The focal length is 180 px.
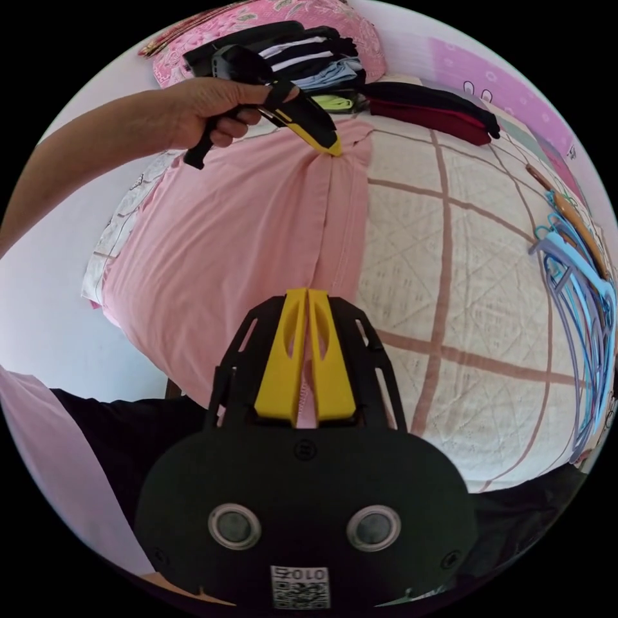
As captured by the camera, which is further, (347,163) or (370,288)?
(347,163)

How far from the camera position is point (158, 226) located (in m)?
0.275

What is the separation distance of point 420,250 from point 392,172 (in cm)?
12.9

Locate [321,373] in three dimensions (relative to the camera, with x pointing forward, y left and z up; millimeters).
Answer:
(72, -5, -23)

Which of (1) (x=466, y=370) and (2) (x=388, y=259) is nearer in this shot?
(1) (x=466, y=370)

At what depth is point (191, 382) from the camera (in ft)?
0.599

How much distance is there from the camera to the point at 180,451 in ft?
0.135

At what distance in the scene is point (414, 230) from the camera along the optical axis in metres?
0.159

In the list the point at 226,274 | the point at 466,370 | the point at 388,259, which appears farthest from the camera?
the point at 226,274

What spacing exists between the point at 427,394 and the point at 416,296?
0.086m

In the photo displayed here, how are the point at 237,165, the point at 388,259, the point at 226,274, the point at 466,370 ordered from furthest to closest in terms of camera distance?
the point at 237,165 → the point at 226,274 → the point at 388,259 → the point at 466,370

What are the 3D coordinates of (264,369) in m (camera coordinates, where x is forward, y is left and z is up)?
(0.072, 0.019, -0.022)

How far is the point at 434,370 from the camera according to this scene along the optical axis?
0.406ft

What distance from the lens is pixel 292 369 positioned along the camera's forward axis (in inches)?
2.89

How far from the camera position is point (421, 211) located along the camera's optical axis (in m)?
0.160

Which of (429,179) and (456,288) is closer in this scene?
(456,288)

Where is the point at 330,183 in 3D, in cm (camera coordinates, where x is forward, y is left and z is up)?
(19.2, -2.7, 17.0)

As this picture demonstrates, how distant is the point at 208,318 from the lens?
0.605 ft

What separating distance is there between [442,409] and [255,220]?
0.278 meters

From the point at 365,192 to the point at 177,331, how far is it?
0.965ft

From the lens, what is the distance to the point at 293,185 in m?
0.201

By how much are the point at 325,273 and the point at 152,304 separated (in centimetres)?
27.0

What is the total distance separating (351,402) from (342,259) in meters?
0.142
